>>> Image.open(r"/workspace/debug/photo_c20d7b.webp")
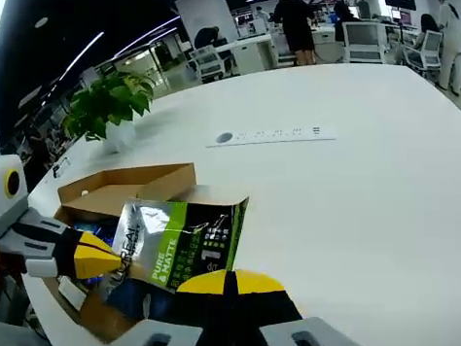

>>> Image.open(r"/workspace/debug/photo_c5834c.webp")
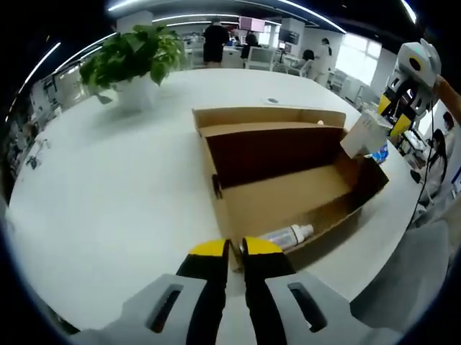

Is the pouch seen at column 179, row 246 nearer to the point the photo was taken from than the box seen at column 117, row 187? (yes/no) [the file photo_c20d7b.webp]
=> yes
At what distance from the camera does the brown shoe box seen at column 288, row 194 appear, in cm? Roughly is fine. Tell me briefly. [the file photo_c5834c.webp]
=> Maybe 24 cm.
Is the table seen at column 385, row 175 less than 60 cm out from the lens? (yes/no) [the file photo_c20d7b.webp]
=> yes
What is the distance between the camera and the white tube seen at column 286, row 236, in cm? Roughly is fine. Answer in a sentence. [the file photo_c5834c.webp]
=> The depth is 17 cm.
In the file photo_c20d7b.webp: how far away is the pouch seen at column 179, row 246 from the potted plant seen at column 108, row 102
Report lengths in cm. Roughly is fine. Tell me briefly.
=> About 62 cm, straight-line.
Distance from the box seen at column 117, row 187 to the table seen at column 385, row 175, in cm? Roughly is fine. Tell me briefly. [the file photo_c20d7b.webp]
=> 54 cm or so.
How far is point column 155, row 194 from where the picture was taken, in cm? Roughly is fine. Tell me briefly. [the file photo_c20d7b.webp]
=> 26 cm.
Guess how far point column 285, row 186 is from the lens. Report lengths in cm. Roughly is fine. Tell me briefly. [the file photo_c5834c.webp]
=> 25 cm from the camera.
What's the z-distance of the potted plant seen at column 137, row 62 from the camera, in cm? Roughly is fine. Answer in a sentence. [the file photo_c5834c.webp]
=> The camera is 25 cm from the potted plant seen at column 137, row 62.
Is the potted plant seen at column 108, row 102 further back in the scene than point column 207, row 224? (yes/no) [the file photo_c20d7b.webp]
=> yes
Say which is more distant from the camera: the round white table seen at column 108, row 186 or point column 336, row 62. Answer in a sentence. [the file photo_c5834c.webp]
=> Point column 336, row 62, it's more distant.
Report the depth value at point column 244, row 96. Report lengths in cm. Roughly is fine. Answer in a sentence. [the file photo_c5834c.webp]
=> I'd estimate 50 cm.
